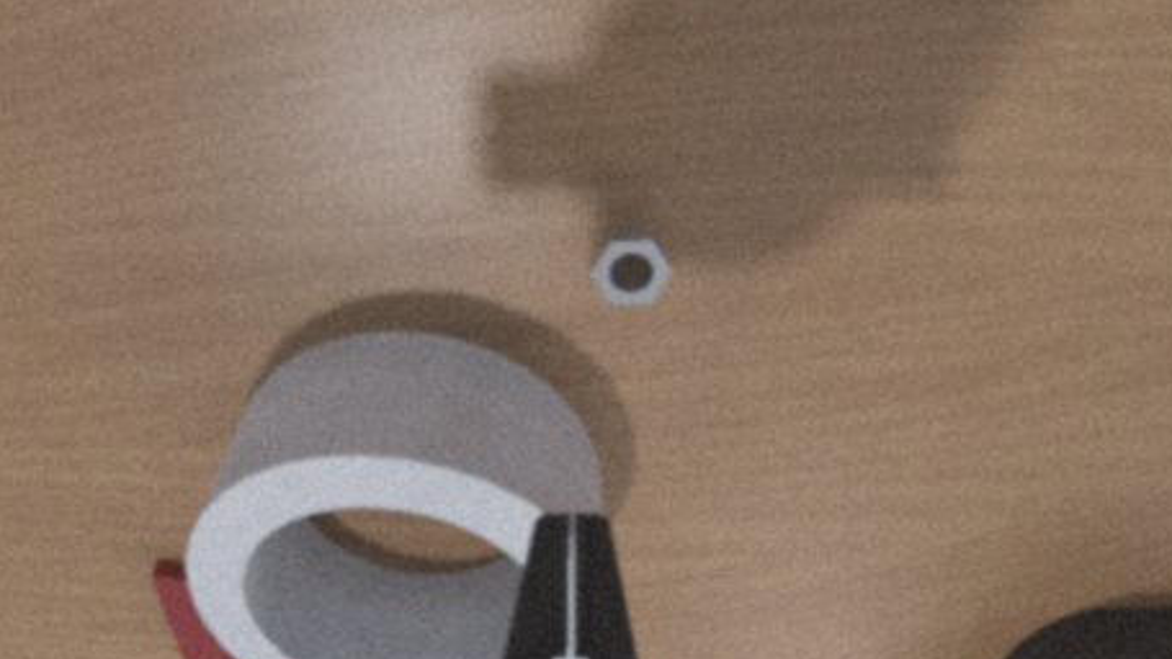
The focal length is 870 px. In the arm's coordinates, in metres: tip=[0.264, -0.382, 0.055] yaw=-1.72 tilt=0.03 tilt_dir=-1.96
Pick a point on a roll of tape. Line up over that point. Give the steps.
Roll of tape: at (392, 451)
Where the gripper would land: (566, 331)
Error right in the image ≈ -0.036 m
Error up in the image ≈ 0.000 m
Image right, in the arm's axes = (cos(yaw), sin(yaw)) = (cos(-1.72), sin(-1.72)) = (-0.149, -0.989)
Image up, in the arm's axes = (-sin(yaw), cos(yaw)) = (0.989, -0.149)
Move = error right · image right + error up · image up = -0.036 · (-0.149, -0.989) + 0.000 · (0.989, -0.149) = (0.005, 0.036) m
Goal = tip + move = (0.264, -0.382) + (0.005, 0.036) = (0.269, -0.346) m
Distance to move = √(0.005² + 0.036²) = 0.036 m
Lined up before the move (within 0.02 m)? 0.036 ≥ 0.02, so no
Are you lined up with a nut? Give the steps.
Nut: at (637, 281)
Where the gripper would land: (566, 331)
Error right in the image ≈ 0.017 m
Error up in the image ≈ 0.017 m
Image right, in the arm's axes = (cos(yaw), sin(yaw)) = (cos(-1.72), sin(-1.72)) = (-0.149, -0.989)
Image up, in the arm's axes = (-sin(yaw), cos(yaw)) = (0.989, -0.149)
Move = error right · image right + error up · image up = 0.017 · (-0.149, -0.989) + 0.017 · (0.989, -0.149) = (0.014, -0.019) m
Goal = tip + move = (0.264, -0.382) + (0.014, -0.019) = (0.278, -0.401) m
Distance to move = √(0.014² + (-0.019)²) = 0.024 m
Lined up (within 0.02 m)? 0.024 ≥ 0.02, so no
